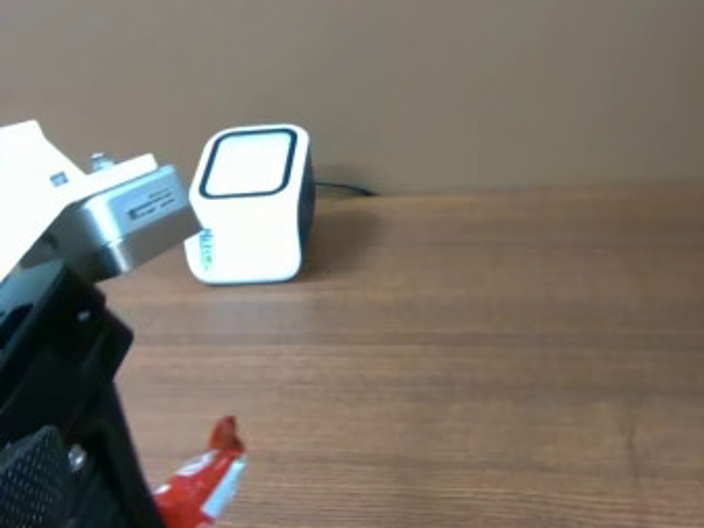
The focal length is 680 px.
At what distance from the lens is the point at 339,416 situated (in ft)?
1.26

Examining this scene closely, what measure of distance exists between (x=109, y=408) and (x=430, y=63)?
1.534ft

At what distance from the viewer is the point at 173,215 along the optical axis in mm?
192

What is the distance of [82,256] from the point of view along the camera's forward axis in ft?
0.58

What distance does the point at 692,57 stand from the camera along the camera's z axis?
533 mm

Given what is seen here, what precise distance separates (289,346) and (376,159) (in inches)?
9.46

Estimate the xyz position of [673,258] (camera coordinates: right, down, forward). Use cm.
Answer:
(23.5, -0.4, 47.9)

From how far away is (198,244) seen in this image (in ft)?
1.69

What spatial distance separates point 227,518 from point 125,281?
0.28 meters

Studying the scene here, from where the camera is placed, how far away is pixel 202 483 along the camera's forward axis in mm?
228

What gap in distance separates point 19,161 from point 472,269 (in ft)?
1.20

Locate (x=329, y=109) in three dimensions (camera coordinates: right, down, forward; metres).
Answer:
(-0.020, -0.141, 0.609)

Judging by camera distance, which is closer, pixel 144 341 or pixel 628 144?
pixel 144 341

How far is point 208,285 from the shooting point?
53.3 cm

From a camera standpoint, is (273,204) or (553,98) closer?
(273,204)

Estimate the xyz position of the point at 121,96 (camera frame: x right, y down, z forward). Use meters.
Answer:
(-0.215, -0.157, 0.635)

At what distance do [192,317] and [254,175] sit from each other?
0.392 ft

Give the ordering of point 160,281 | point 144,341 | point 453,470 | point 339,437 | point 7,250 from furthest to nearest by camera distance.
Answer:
point 160,281
point 144,341
point 339,437
point 453,470
point 7,250

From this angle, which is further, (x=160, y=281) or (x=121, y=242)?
(x=160, y=281)

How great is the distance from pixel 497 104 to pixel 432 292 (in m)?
0.20

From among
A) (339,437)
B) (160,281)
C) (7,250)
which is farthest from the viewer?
(160,281)

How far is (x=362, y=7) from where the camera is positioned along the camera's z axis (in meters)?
0.56

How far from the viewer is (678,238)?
19.87 inches
